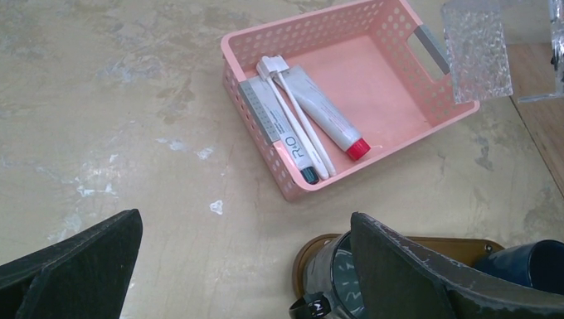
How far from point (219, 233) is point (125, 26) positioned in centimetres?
31.1

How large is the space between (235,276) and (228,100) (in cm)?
22.6

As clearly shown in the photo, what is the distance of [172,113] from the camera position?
0.45 meters

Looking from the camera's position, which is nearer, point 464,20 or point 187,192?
point 464,20

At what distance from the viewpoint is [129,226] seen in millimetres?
131

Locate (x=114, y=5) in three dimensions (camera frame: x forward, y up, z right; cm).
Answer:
(48.4, 21.5, -23.5)

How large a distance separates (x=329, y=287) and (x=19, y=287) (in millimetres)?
271

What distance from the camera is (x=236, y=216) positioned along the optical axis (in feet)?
1.39

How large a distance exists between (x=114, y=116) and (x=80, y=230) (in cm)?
14.1

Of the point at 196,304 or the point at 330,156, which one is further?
the point at 330,156

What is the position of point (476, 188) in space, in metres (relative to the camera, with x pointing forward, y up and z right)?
(0.542, -0.043, 0.287)

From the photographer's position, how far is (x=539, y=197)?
571 mm

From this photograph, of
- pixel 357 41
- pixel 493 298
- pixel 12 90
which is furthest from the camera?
pixel 357 41

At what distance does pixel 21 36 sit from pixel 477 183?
657 mm

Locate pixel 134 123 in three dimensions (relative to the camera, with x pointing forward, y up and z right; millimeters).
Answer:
(430, 45, -181)

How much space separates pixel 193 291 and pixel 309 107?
0.27 metres

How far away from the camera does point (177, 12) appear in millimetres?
509

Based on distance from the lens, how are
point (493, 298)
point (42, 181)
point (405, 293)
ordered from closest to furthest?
point (493, 298) < point (405, 293) < point (42, 181)

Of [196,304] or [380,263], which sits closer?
[380,263]

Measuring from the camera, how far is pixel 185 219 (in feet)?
1.33

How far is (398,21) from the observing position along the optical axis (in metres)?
0.54

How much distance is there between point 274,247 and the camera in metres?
0.42

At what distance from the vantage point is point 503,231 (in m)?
0.53
